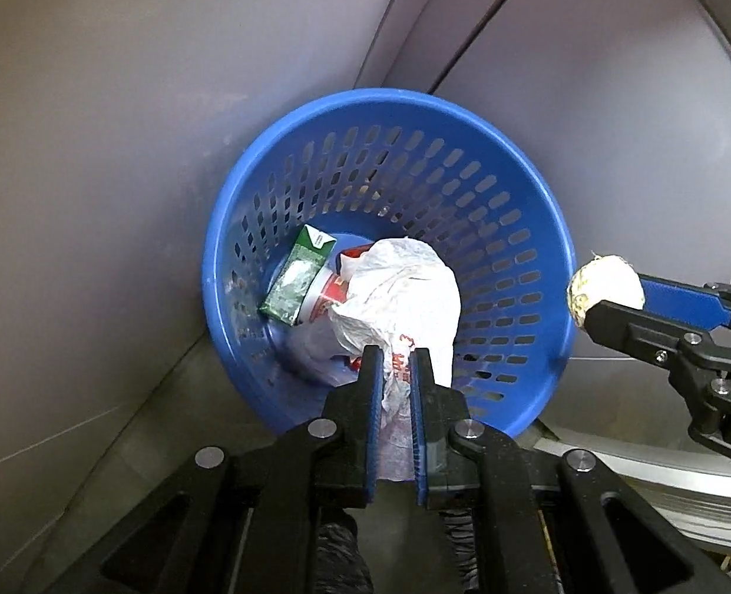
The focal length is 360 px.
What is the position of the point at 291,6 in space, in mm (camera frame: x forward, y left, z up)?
(120, 36, 125)

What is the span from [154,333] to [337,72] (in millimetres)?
285

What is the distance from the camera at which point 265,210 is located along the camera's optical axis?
10.39 inches

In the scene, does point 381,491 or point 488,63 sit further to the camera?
point 381,491

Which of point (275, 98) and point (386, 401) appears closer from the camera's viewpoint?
point (386, 401)

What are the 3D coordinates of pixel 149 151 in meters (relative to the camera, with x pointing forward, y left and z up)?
(0.131, 0.097, 0.061)

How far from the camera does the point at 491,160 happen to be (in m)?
0.255

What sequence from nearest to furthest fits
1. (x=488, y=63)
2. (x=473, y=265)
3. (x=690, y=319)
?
(x=690, y=319) < (x=488, y=63) < (x=473, y=265)

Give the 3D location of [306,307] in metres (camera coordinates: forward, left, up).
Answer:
(0.368, 0.060, -0.010)

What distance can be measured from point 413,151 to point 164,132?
0.204 m

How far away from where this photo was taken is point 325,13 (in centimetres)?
14.2

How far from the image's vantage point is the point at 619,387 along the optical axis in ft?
1.303

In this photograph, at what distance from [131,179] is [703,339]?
0.237m

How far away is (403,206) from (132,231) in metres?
0.268

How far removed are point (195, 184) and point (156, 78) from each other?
0.324 ft

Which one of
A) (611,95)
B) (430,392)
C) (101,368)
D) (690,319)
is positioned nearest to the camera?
(430,392)

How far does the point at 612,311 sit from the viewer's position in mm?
120

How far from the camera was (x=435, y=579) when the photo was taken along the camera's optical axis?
2.604 ft

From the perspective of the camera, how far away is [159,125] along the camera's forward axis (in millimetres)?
123

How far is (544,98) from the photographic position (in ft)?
0.681

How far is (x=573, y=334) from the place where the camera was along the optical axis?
0.231 metres

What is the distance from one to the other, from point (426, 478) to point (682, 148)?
24.1 cm

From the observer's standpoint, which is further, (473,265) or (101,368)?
(473,265)
